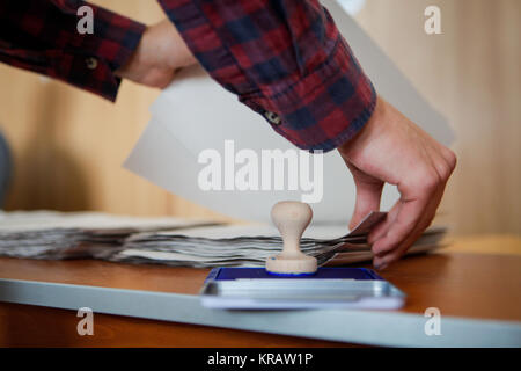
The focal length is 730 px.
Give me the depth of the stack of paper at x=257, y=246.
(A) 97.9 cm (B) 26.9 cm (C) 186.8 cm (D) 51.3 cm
(D)
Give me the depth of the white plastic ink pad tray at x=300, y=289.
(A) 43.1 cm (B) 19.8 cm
(A)
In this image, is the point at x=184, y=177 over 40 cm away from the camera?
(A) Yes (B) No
(A)
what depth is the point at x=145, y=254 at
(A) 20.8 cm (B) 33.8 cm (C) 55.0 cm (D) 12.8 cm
(C)
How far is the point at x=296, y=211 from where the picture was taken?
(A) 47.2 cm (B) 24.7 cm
(A)
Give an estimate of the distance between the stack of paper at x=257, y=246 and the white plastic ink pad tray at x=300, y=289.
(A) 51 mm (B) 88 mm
(B)
